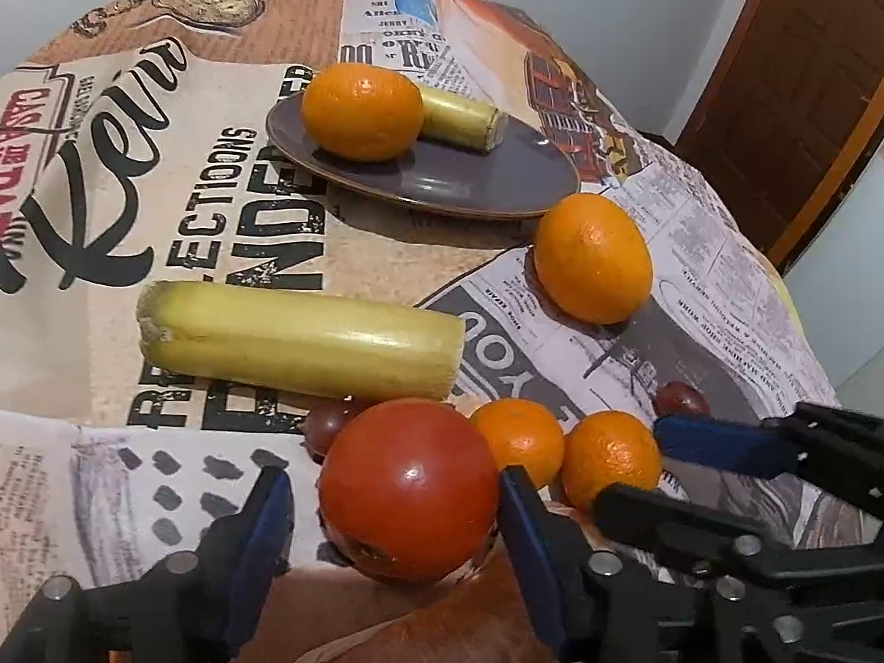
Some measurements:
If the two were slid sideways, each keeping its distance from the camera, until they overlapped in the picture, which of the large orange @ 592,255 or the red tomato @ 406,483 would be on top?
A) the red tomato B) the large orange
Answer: A) the red tomato
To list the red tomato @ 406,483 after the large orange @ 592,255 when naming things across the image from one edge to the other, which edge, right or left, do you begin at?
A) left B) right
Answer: B) right
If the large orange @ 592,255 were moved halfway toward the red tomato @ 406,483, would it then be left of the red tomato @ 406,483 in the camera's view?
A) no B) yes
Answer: A) no
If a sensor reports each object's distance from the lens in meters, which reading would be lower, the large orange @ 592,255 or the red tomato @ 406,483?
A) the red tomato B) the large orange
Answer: A) the red tomato
